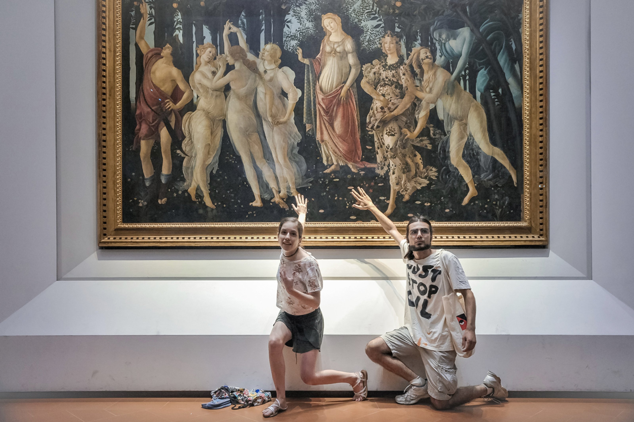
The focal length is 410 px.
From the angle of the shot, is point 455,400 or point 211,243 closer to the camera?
point 455,400

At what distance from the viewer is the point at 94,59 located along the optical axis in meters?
4.05

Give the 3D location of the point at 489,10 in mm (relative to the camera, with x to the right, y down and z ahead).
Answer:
(1673, -1948, 4004)

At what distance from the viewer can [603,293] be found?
3811 millimetres

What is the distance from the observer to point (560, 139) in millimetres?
3980

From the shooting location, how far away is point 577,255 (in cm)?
395

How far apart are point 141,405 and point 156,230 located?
5.10 ft

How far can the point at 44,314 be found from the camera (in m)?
3.77

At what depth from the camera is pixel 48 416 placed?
323cm

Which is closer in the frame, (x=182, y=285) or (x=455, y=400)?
(x=455, y=400)

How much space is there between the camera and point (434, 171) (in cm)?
403

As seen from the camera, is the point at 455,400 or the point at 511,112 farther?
the point at 511,112

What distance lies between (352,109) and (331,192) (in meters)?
0.85

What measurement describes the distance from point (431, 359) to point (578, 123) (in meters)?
2.66

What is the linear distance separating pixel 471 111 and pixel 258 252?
249cm

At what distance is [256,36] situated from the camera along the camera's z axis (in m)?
4.05

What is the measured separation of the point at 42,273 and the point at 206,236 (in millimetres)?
1578

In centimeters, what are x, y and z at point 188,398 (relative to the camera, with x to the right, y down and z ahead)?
(-111, 163, 358)

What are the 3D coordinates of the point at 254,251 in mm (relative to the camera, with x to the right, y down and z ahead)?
(-618, 403, 4066)

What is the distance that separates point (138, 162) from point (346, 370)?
9.13ft

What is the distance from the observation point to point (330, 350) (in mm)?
3602
